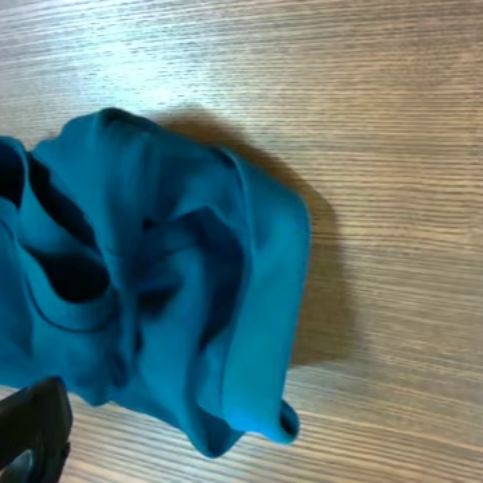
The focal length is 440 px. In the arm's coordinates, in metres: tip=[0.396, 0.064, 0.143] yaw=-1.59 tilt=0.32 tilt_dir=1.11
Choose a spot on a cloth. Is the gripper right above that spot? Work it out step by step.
Cloth: pixel (129, 203)
Going straight down, the gripper lands at: (371, 225)
Offset right in the image: about -0.106 m
Offset up in the image: about 0.017 m
Image right, in the arm's axes = (cos(yaw), sin(yaw)) = (cos(-1.59), sin(-1.59)) = (-0.019, -1.000)
Image up, in the arm's axes = (-sin(yaw), cos(yaw)) = (1.000, -0.019)
Move = offset right * image right + offset up * image up = -0.106 * (-0.019, -1.000) + 0.017 * (1.000, -0.019) = (0.019, 0.106) m
New position = tip + move = (0.396, 0.064) + (0.019, 0.106) = (0.415, 0.170) m
Distance to move = sqrt(0.019^2 + 0.106^2) = 0.108 m
Lined up (within 0.02 m)? 0.108 >= 0.02, so no
